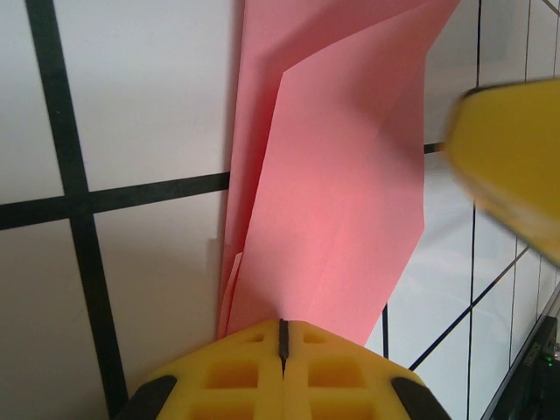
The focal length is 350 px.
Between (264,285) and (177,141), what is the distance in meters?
0.042

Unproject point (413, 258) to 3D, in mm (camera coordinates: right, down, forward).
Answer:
(59, 20, 151)

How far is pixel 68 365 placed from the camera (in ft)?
0.204

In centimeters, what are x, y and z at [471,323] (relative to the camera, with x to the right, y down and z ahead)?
(12.0, 7.0, 21.4)

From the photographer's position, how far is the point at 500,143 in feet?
0.206

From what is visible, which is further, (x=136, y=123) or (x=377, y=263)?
(x=377, y=263)

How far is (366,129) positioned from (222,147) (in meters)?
0.056

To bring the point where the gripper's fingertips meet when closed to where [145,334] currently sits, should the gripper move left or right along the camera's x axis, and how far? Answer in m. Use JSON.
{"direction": "left", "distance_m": 0.029}

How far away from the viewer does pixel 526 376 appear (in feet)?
1.013

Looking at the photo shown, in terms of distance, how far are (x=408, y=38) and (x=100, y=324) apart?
0.138m

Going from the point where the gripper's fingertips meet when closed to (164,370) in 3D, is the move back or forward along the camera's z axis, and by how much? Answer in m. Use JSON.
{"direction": "back", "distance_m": 0.027}

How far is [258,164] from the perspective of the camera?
8.5 centimetres

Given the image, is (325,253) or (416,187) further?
(416,187)

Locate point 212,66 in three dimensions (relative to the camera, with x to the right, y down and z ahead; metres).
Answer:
(-0.015, -0.032, 0.076)

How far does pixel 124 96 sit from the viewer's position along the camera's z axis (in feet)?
0.212

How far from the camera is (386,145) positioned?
0.126 m

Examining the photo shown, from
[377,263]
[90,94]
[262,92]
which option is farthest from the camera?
[377,263]

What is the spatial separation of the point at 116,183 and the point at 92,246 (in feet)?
0.041

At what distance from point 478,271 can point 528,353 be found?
19.9 centimetres

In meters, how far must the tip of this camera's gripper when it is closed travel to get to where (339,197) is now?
0.045

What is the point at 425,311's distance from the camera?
16.5 centimetres

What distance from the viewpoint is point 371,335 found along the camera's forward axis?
0.438 feet

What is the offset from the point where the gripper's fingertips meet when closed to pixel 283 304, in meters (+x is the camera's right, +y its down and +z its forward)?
(0.000, -0.008, 0.002)

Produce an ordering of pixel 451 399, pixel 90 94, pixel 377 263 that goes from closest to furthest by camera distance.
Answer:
1. pixel 90 94
2. pixel 377 263
3. pixel 451 399

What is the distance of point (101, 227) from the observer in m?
0.064

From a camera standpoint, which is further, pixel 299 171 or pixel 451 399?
pixel 451 399

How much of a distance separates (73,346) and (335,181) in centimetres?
7.8
